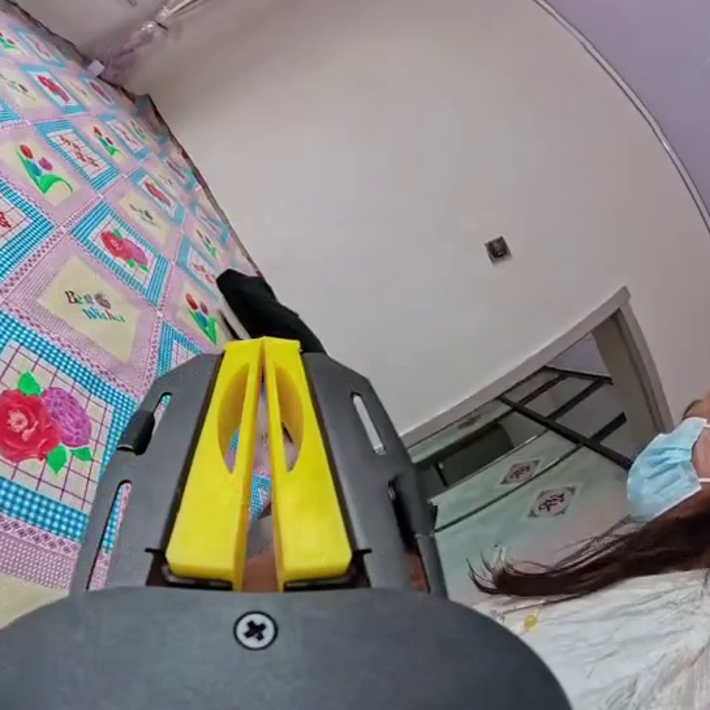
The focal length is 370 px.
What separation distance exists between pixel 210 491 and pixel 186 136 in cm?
199.7

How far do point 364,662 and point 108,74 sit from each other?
2.065 meters

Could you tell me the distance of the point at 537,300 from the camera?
1.465m

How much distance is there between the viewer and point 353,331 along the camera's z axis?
150.6 centimetres

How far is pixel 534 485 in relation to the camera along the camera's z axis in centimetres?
242.4

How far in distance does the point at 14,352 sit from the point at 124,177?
784mm

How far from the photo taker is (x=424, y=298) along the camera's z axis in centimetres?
148.4

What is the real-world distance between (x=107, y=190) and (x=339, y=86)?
1287 millimetres

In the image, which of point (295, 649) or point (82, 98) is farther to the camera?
point (82, 98)

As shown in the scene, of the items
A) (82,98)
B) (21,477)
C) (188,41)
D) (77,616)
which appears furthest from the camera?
(188,41)

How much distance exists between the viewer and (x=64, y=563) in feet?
0.749

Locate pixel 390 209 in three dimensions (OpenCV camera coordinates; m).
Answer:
(0.164, -0.604, 1.478)

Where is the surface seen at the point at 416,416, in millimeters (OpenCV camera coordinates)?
(256, 249, 1509)

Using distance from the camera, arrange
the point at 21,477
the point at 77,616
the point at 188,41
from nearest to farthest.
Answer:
1. the point at 77,616
2. the point at 21,477
3. the point at 188,41

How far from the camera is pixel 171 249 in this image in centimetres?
86.2

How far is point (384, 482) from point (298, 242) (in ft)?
5.000

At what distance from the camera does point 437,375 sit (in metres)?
1.496

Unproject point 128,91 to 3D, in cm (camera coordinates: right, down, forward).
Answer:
(-108.9, -138.6, 133.9)

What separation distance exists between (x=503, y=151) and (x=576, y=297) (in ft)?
2.294

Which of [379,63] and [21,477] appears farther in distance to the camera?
[379,63]

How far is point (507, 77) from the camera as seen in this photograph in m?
1.438

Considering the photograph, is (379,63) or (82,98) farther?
(379,63)

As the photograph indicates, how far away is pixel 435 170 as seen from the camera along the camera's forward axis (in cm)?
146.6
